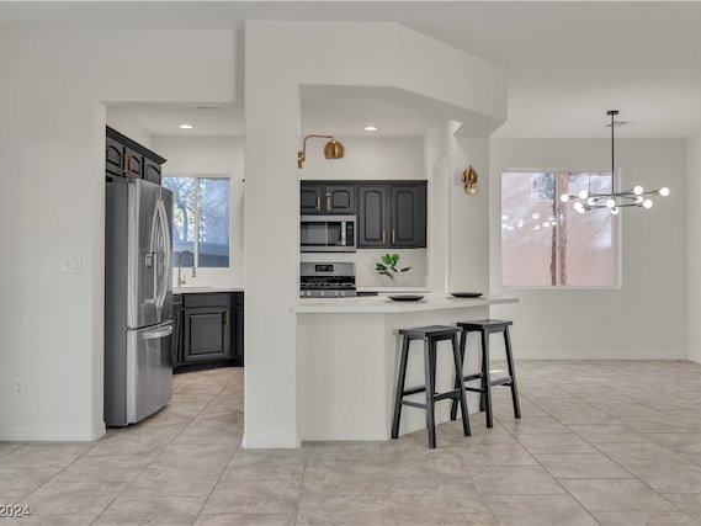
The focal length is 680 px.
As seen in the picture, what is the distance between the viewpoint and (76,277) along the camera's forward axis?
14.2 ft

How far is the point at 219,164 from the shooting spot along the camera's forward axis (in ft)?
26.0

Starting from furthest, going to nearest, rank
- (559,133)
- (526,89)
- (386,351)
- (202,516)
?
1. (559,133)
2. (526,89)
3. (386,351)
4. (202,516)

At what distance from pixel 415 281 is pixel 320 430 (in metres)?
3.83

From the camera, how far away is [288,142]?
417 centimetres

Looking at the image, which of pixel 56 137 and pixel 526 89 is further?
pixel 526 89

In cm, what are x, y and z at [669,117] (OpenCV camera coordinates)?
(325, -148, 687)

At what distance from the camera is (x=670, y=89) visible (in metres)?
5.83

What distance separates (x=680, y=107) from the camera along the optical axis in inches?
255

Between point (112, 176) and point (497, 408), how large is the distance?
3384 mm

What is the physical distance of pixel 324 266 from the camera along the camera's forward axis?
775 centimetres

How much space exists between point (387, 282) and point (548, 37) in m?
3.90

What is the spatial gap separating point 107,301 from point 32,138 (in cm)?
115

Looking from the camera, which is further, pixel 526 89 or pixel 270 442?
pixel 526 89

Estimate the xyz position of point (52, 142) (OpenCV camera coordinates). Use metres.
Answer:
(-1.91, -0.77, 4.34)

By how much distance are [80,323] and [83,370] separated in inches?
11.7

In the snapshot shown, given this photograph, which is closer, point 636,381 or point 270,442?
point 270,442

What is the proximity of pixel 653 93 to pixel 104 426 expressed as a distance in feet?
17.1

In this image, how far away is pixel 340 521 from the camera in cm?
291

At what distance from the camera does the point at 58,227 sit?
4332 mm

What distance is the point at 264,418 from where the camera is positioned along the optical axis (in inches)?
163

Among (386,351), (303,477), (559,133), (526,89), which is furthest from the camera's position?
(559,133)

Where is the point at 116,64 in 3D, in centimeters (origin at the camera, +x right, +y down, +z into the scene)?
(-152, -129, 440)
